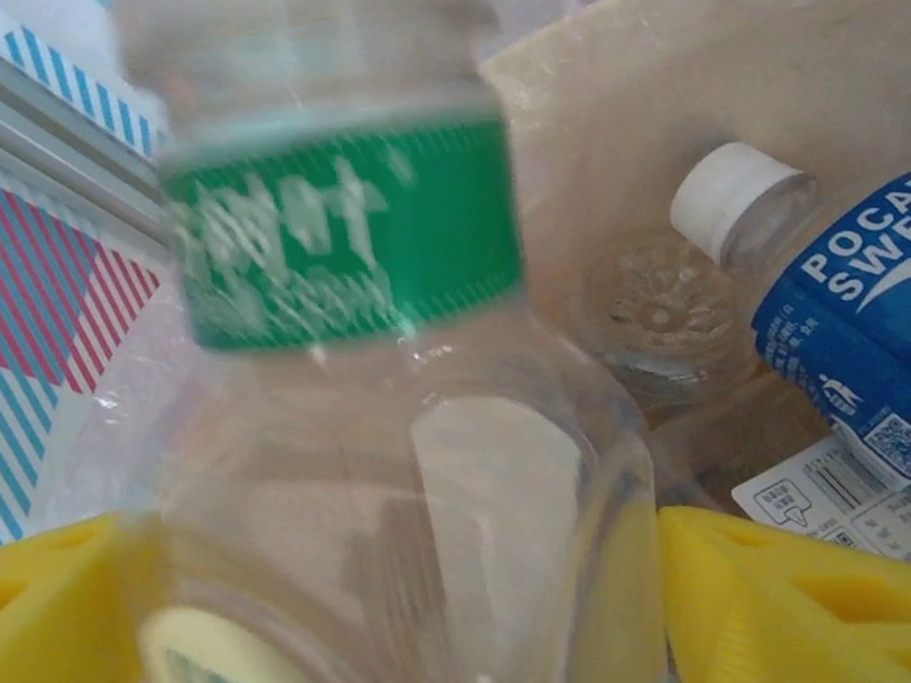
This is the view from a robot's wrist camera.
Scanning this image right to left, as in Arabic, would you reach the cropped bottle located at (819, 261) before or after the centre?
=> Before.
If a grasp were aimed at the exact centre of this view, on which side of the cropped bottle located at (819, 261) would the gripper close, left or right?
=> Left.
